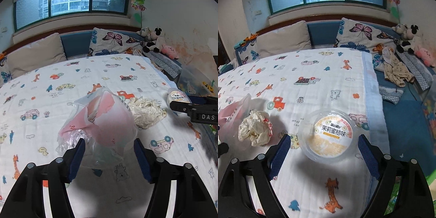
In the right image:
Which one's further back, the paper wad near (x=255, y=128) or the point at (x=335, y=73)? the point at (x=335, y=73)
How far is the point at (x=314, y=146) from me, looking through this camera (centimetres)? 11.5 centimetres
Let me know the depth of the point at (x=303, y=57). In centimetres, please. 30.5 centimetres
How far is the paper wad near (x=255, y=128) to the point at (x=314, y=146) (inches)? 3.2 inches
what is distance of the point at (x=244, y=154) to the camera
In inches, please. 5.0 inches
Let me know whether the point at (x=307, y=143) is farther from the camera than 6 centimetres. yes
